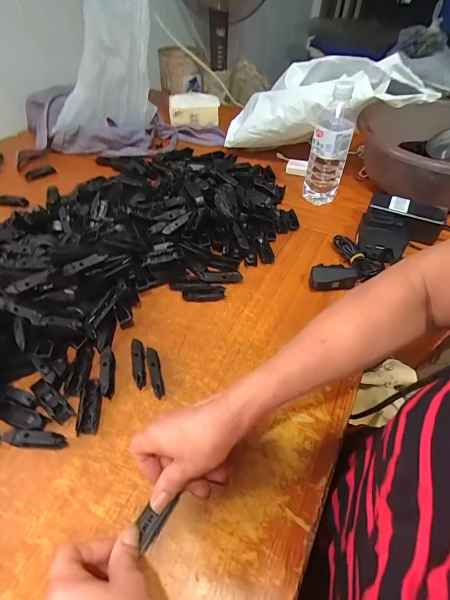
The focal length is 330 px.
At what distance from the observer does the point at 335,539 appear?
0.309 m

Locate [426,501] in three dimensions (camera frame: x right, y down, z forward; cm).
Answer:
(11.8, 11.8, 19.1)

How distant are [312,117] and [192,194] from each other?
288 mm

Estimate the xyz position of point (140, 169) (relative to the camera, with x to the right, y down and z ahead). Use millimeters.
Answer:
(-185, -286, 710)

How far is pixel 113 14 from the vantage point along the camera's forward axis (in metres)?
0.662

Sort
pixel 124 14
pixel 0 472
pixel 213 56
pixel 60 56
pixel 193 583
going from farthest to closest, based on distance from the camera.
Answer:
pixel 213 56, pixel 60 56, pixel 124 14, pixel 0 472, pixel 193 583

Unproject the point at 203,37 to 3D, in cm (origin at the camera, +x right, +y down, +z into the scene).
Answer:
(-9.1, -112.4, 138.9)

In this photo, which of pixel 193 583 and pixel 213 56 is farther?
pixel 213 56

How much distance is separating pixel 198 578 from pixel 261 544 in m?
0.063

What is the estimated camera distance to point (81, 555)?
10.23 inches

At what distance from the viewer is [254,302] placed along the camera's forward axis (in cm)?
49.8

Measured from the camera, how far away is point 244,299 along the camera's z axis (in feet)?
1.659

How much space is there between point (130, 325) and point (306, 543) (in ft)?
1.095

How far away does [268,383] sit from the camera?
11.67 inches

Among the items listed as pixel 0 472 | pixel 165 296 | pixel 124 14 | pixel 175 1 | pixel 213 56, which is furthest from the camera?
pixel 213 56

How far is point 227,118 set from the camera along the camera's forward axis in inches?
36.55

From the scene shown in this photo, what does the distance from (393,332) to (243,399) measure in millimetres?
151

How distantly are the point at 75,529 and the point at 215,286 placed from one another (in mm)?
337

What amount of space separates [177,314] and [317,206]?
37.6cm

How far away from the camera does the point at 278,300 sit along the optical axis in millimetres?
508

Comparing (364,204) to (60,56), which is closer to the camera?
(364,204)

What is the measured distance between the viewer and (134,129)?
0.823 meters

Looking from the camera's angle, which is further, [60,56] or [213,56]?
[213,56]
